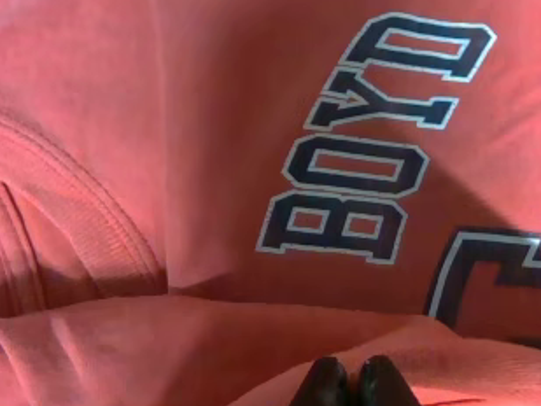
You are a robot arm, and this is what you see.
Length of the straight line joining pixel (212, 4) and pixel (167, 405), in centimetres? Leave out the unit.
12.7
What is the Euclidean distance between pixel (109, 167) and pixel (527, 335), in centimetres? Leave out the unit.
14.8
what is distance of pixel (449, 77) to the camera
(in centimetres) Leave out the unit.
18.3
